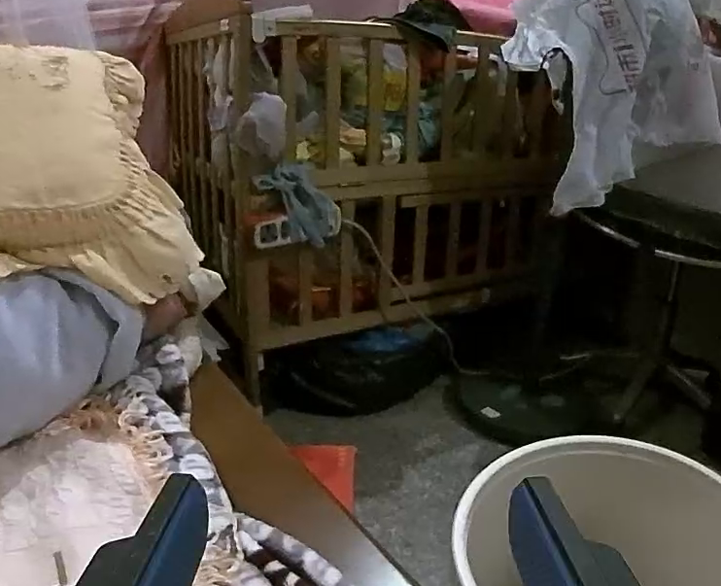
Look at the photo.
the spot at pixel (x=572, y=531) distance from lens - 3.7 inches
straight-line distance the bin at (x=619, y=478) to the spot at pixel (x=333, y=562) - 10.9 inches
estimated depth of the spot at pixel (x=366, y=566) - 14.1 inches
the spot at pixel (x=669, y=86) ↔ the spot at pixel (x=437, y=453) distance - 34.1 inches
